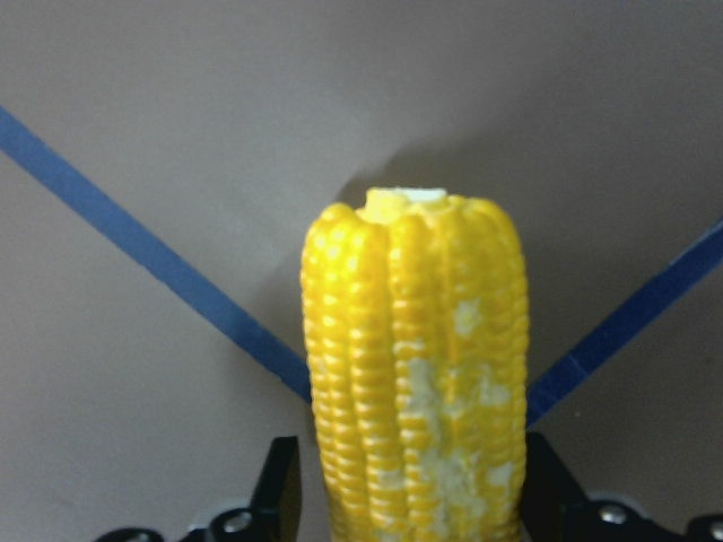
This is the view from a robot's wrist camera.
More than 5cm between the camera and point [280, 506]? Yes.
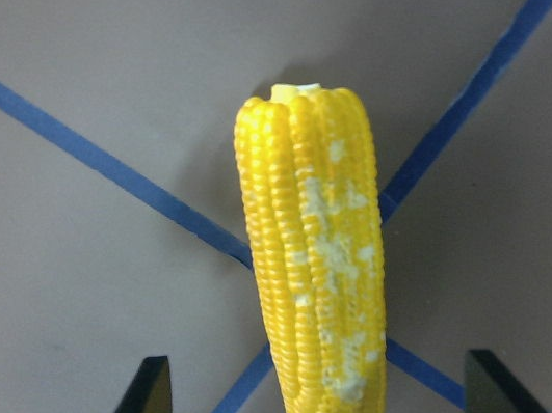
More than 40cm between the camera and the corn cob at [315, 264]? No.
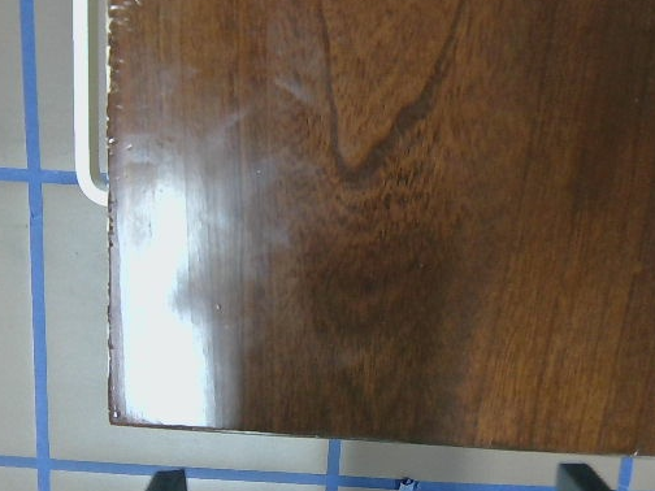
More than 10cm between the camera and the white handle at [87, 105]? Yes.
